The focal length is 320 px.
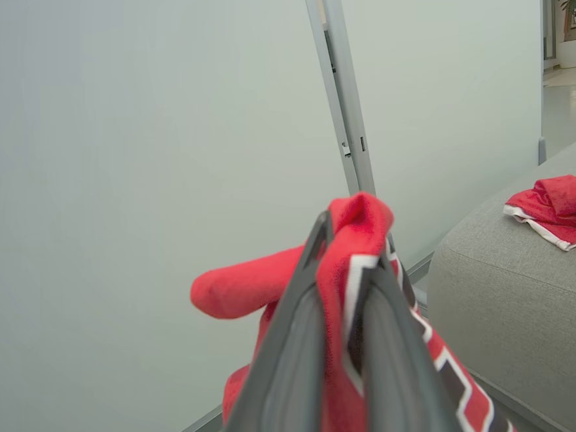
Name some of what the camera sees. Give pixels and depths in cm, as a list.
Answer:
- seat [569, 319]: 34.2 cm

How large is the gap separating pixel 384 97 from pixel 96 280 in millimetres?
656

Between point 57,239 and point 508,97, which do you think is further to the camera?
point 508,97

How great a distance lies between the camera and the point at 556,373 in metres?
0.37

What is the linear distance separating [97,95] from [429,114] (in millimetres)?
714

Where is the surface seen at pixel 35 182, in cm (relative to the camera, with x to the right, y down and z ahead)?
(-33.3, -4.5, 46.3)

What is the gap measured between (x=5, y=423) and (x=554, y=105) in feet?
11.45

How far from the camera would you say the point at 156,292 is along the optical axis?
569 mm

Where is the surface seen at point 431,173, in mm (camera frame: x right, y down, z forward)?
(394, -115, 840)

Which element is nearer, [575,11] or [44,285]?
[44,285]

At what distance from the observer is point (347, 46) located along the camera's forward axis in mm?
642

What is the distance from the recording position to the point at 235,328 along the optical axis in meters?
0.65

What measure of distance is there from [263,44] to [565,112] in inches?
107.50

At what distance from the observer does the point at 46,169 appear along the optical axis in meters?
0.47

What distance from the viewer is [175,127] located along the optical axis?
0.53 metres

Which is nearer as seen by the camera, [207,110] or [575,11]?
[207,110]

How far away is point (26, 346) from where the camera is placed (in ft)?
1.63

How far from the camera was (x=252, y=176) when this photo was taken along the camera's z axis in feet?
2.00
